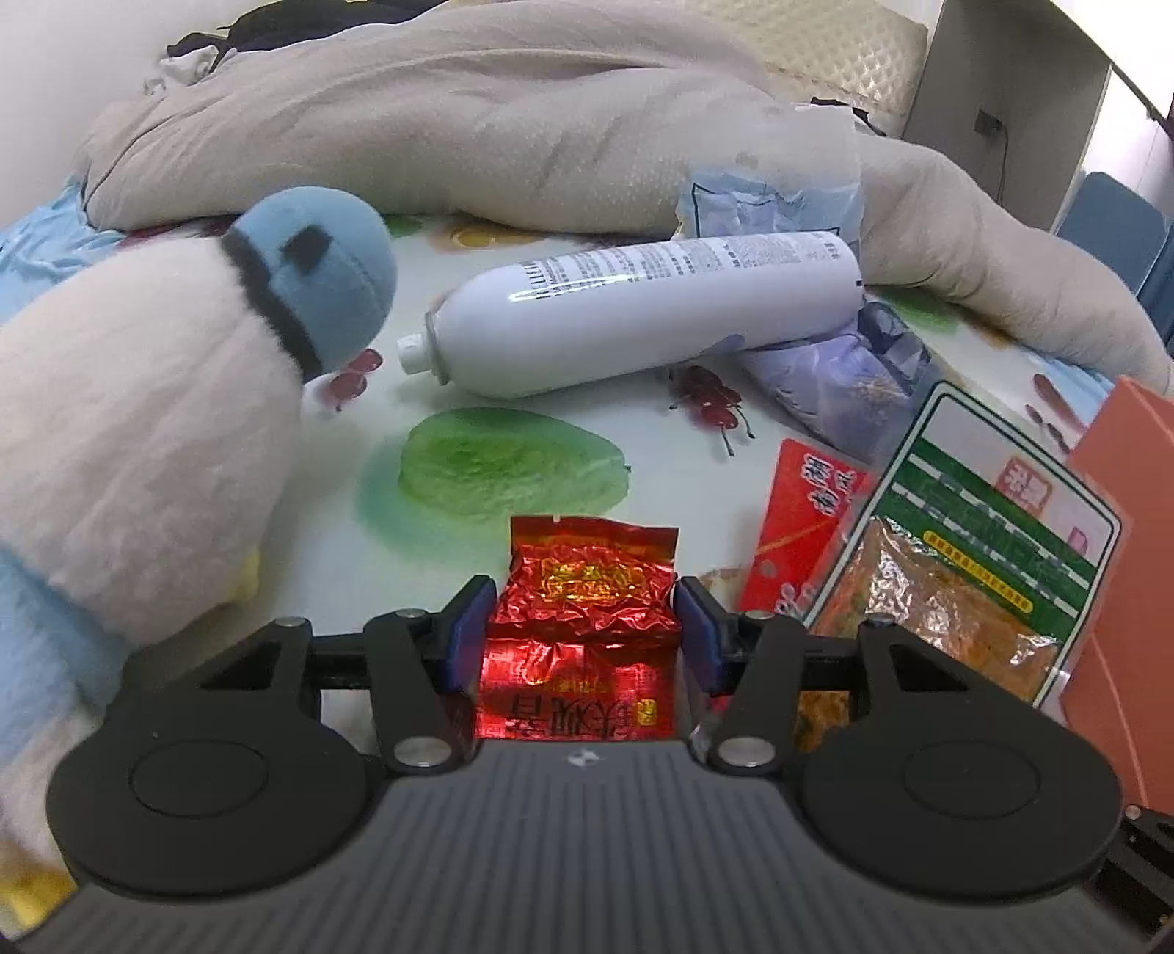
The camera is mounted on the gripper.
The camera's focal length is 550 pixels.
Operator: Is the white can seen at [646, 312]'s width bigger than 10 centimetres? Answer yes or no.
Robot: No
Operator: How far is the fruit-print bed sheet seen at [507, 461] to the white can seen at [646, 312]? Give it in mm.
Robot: Best guess: 85 millimetres.
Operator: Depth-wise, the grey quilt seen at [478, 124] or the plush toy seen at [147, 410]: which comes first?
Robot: The plush toy is the nearer one.
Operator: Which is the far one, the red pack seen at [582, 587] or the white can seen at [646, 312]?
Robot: The white can is further.
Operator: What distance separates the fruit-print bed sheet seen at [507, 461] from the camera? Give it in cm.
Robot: I'd say 22.0 centimetres.
